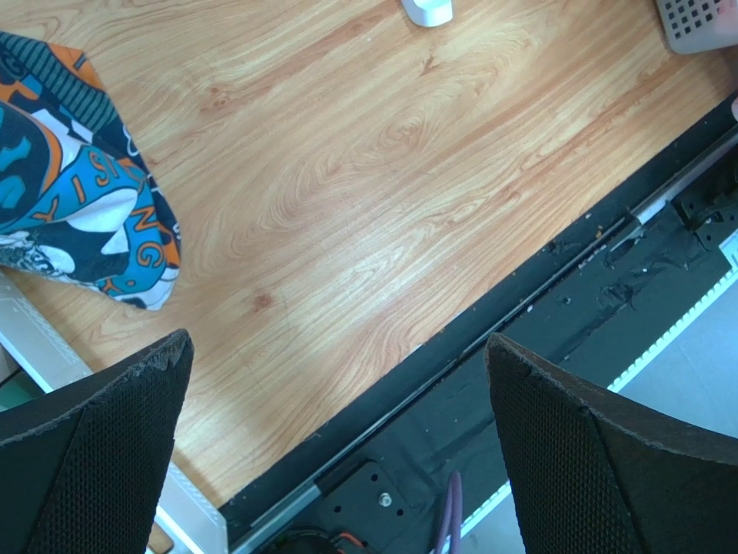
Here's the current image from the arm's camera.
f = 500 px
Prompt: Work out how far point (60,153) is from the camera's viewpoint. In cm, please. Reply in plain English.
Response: The distance between the lens and point (60,153) is 23.3 cm.

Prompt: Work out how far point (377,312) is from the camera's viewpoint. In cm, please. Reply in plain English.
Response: The distance between the lens and point (377,312) is 44.4 cm.

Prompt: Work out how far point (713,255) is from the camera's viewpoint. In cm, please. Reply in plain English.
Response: The distance between the lens and point (713,255) is 55.6 cm.

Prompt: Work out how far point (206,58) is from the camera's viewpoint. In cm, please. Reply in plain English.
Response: The distance between the lens and point (206,58) is 40.3 cm.

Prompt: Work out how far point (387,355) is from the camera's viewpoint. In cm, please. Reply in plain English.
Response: The distance between the lens and point (387,355) is 44.6 cm.

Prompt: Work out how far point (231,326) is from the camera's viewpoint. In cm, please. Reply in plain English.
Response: The distance between the lens and point (231,326) is 40.4 cm.

